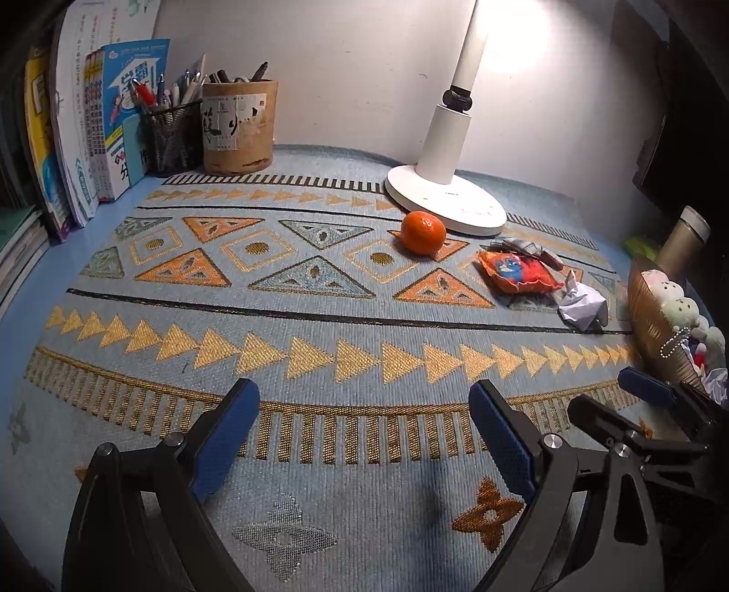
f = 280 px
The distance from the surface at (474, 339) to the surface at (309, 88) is 369 mm.
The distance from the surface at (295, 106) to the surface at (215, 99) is 127 mm.
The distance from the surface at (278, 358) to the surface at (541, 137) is 496 mm.
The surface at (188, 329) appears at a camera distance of 148 mm.
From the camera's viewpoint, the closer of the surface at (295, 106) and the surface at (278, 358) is the surface at (278, 358).
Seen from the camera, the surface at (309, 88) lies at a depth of 293 mm.
